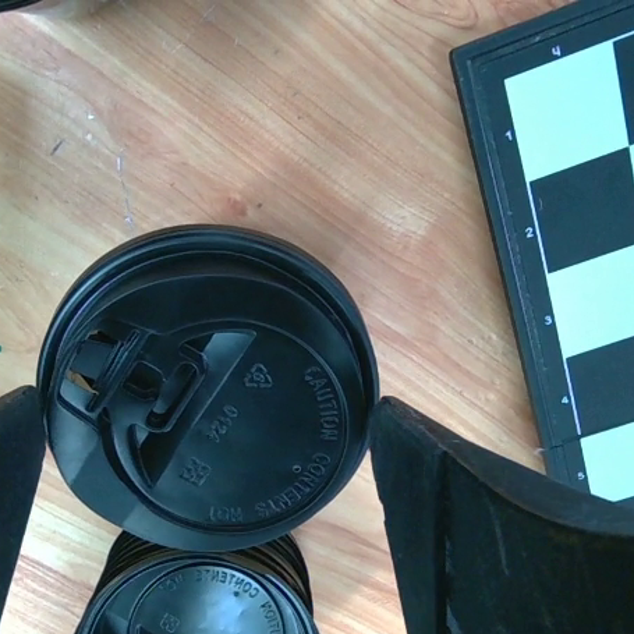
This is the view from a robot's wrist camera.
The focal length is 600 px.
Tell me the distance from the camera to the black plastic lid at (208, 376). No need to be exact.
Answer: 14cm
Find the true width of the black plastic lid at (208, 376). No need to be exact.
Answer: 8cm
